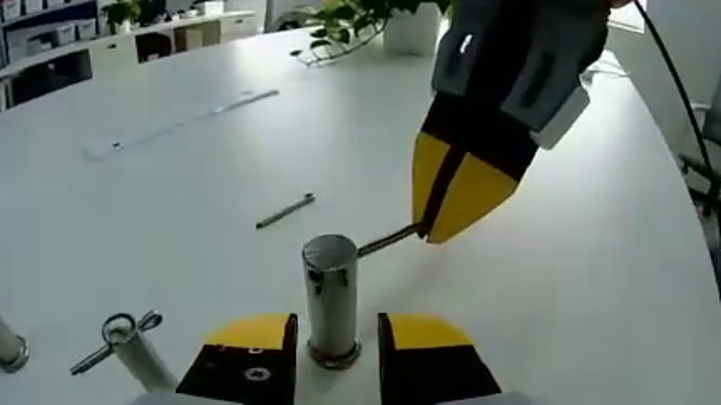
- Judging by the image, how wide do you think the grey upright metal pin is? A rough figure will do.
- About 2cm
